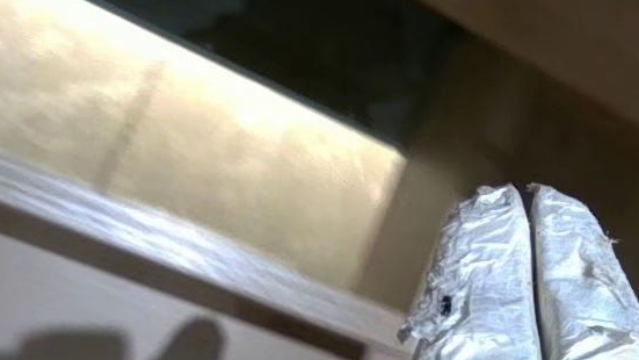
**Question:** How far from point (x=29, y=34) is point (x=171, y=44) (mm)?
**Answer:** approximately 109 millimetres

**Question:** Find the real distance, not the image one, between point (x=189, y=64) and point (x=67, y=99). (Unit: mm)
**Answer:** approximately 103 millimetres

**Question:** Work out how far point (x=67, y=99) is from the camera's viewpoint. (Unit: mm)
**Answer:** approximately 673 millimetres

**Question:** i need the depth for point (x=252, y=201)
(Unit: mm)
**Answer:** approximately 691 millimetres

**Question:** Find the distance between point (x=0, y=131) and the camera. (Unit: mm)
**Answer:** approximately 662 millimetres

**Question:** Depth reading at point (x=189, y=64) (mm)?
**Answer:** approximately 699 millimetres

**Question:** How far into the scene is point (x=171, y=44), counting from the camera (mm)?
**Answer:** approximately 698 millimetres

